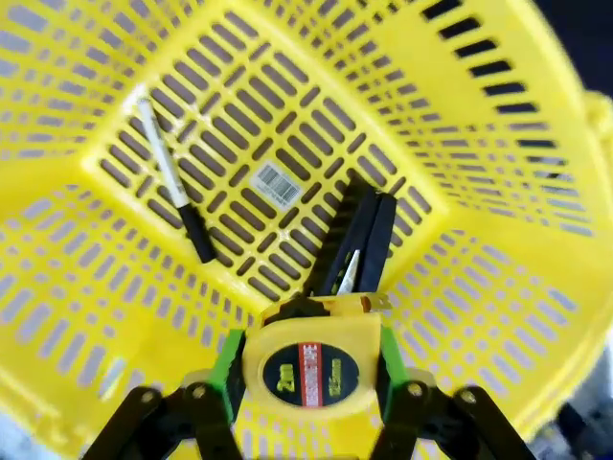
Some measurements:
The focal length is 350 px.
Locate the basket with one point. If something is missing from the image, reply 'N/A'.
[498, 317]
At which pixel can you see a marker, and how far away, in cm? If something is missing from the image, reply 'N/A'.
[173, 183], 24.9 centimeters
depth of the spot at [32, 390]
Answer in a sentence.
Looking through the camera, the spot at [32, 390] is about 10.1 centimeters away.
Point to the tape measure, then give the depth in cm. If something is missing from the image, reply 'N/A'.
[311, 368], 12.1 centimeters
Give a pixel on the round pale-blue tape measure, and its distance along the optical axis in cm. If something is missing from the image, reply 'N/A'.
N/A
